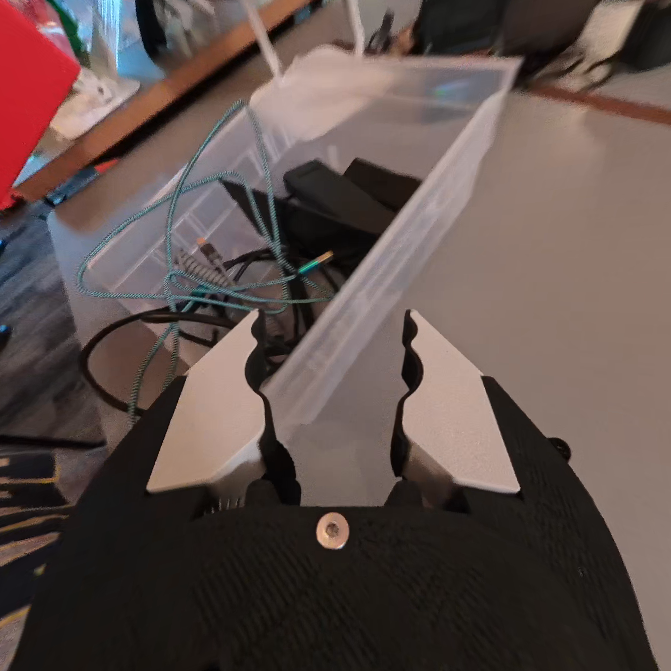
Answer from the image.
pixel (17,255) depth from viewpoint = 2.101 meters.
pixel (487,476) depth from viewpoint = 0.062 meters.
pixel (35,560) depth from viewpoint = 0.173 meters.
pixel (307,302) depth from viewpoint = 0.259 meters.
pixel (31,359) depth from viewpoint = 1.534 meters.
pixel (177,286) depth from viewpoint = 0.263 meters.
